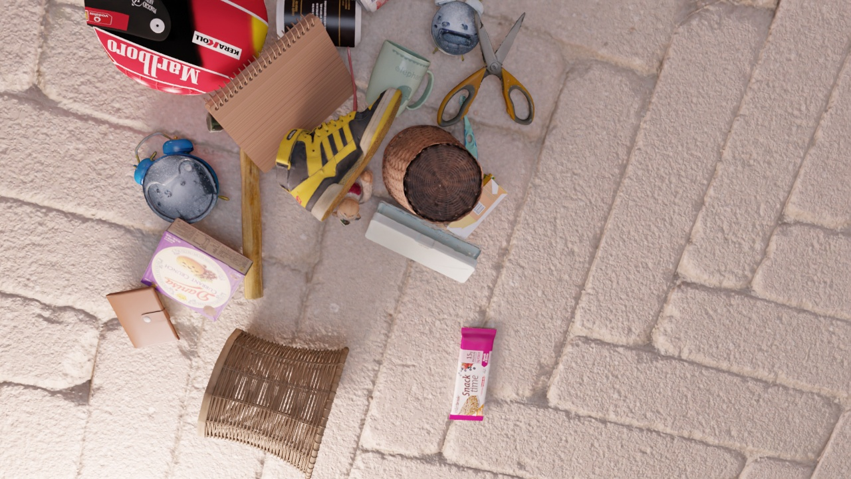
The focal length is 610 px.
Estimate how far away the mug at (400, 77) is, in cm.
100.5
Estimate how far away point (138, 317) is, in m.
1.058
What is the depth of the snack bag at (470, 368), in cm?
118.5
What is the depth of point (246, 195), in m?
1.016
